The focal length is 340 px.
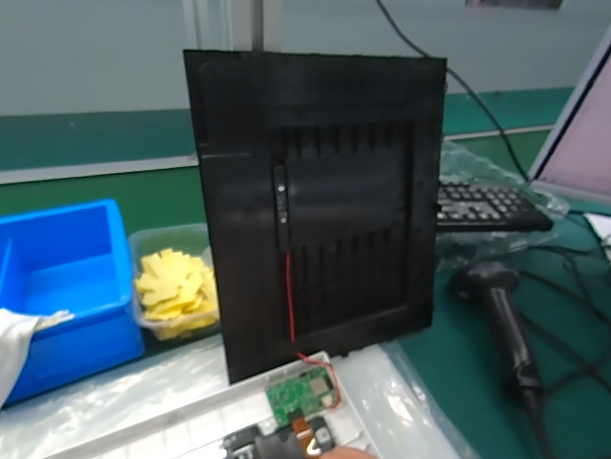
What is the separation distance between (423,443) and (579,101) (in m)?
0.47

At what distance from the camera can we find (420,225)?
0.37 m

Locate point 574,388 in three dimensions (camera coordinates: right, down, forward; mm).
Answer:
(281, 166, 354)

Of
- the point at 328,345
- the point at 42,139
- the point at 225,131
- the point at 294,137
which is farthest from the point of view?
the point at 42,139

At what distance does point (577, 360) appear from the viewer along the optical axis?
38.1 centimetres

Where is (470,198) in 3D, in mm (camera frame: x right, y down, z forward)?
(252, -48, 516)

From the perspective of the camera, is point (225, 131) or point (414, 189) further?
point (414, 189)

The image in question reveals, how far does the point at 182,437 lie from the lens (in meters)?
0.29

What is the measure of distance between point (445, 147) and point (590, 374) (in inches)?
19.31

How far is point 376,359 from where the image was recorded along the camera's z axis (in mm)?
368

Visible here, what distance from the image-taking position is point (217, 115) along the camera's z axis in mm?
259

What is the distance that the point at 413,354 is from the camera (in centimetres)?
38.3

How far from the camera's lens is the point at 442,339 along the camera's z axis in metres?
0.40

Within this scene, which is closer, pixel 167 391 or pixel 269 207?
pixel 269 207

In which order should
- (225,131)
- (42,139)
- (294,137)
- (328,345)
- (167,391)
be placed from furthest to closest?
(42,139) → (294,137) → (328,345) → (167,391) → (225,131)

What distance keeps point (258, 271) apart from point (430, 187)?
0.670 ft

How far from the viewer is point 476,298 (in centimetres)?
41.8

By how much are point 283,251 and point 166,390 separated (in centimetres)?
17.6

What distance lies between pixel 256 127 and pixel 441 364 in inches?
12.46

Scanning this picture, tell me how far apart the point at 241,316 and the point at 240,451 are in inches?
4.31

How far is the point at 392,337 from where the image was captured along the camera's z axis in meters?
0.39

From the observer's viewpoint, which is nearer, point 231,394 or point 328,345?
point 231,394

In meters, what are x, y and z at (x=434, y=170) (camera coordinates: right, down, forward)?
(0.138, -0.063, 0.361)
